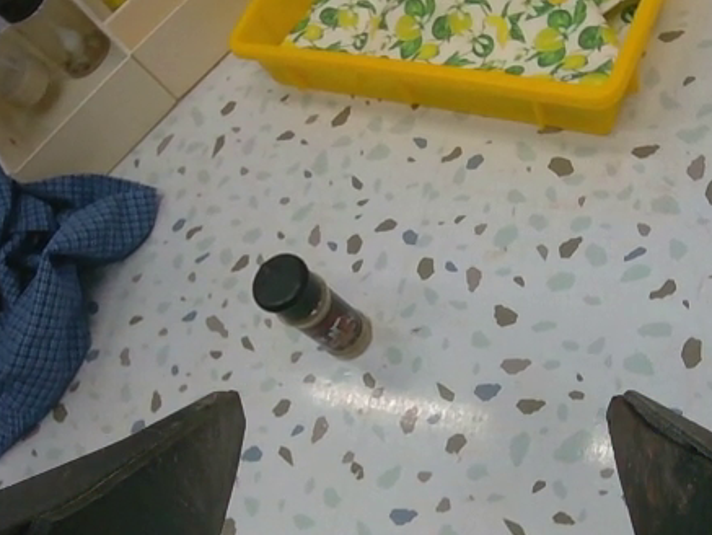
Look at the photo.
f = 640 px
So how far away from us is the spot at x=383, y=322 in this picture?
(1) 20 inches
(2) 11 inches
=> 1
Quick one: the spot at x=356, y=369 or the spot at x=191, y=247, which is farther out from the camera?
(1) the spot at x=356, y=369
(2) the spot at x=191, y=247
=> 2
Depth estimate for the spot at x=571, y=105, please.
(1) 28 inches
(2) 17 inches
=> 2
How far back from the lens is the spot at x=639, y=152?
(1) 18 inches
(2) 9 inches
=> 1
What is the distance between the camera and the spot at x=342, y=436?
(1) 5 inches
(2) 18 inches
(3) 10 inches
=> 2
